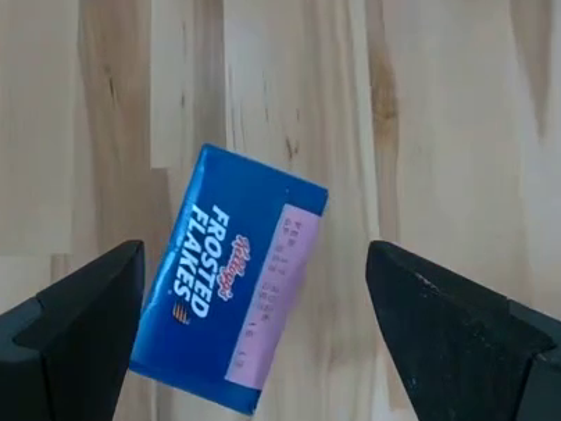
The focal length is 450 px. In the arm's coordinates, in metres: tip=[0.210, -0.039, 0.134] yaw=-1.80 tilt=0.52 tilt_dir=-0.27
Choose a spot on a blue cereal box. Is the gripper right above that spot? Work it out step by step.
Blue cereal box: at (229, 296)
Where the gripper would land: (253, 262)
Error right in the image ≈ -0.007 m
Error up in the image ≈ -0.010 m
Image right, in the arm's axes = (cos(yaw), sin(yaw)) = (cos(-1.80), sin(-1.80)) = (-0.227, -0.974)
Image up, in the arm's axes = (-sin(yaw), cos(yaw)) = (0.974, -0.227)
Move = error right × image right + error up × image up = -0.007 × (-0.227, -0.974) + (-0.010) × (0.974, -0.227) = (-0.008, 0.009) m
Target = tip + move = (0.210, -0.039) + (-0.008, 0.009) = (0.202, -0.030) m
Length of the move = √((-0.008)² + 0.009²) = 0.012 m
Lined up (within 0.02 m)? 0.012 < 0.02, so yes
